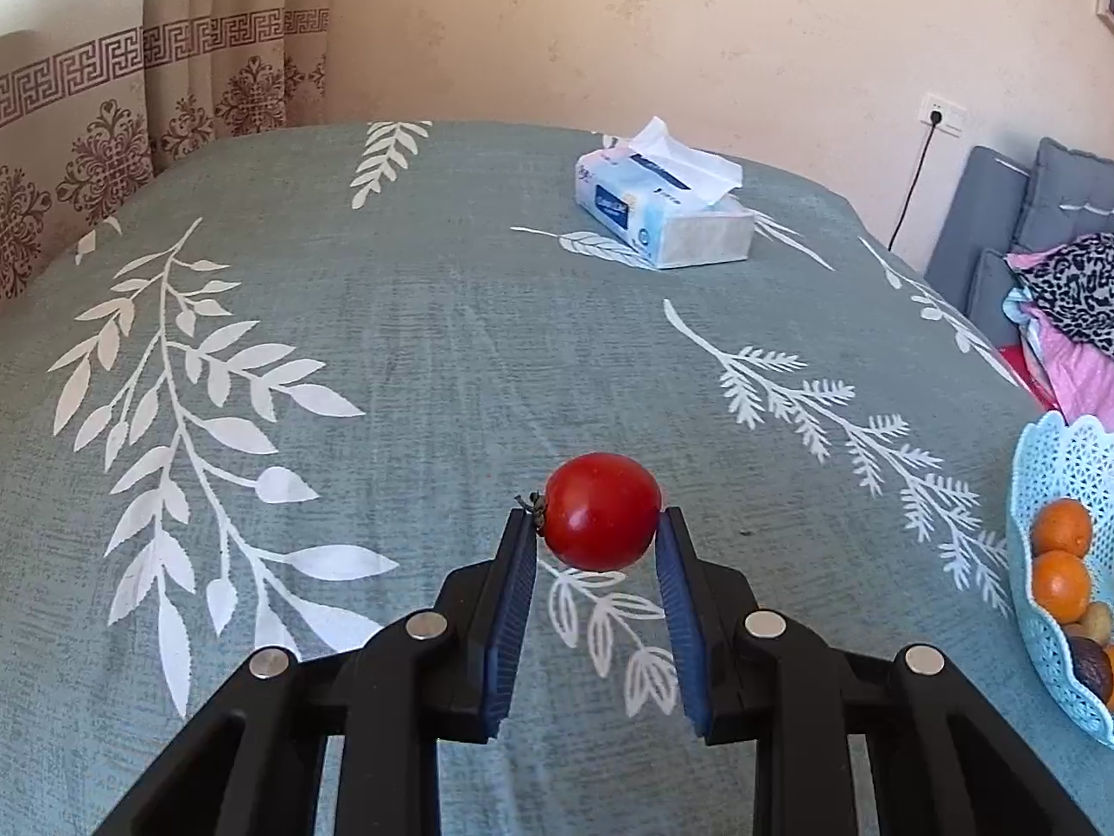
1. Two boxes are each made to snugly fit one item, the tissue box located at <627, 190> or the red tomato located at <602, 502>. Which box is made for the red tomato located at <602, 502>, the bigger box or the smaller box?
the smaller box
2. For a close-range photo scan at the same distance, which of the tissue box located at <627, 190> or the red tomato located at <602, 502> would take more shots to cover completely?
the tissue box
